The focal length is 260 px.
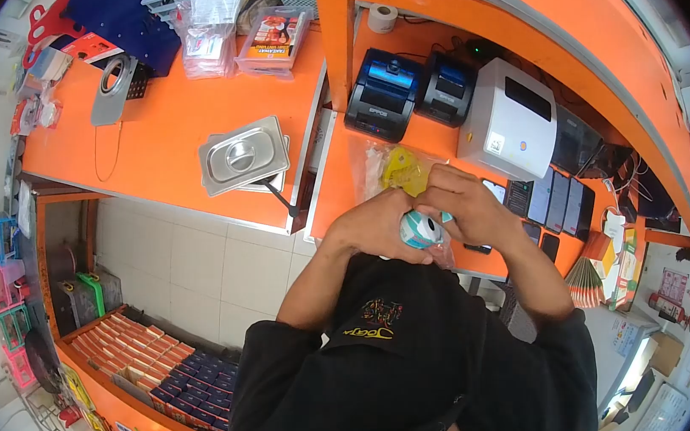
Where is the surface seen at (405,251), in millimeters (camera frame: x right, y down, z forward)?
(73, 42, 307)

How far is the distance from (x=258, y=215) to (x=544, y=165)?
85.4cm

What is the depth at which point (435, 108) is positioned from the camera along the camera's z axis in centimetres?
51.5

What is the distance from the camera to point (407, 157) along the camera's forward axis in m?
0.489

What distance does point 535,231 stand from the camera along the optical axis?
0.557m

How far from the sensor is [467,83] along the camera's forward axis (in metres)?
0.477

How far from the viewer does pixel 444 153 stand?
55.1 centimetres

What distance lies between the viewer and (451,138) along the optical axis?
1.818 ft

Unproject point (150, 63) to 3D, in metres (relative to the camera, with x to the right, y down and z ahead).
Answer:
(-0.549, -0.449, 0.492)

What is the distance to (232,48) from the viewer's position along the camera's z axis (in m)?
0.492

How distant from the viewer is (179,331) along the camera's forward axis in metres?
1.356

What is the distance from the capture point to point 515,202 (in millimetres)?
558

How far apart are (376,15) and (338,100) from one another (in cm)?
24.5

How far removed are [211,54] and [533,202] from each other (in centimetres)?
87.5

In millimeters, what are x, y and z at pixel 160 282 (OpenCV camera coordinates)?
(-1212, 429, 1355)
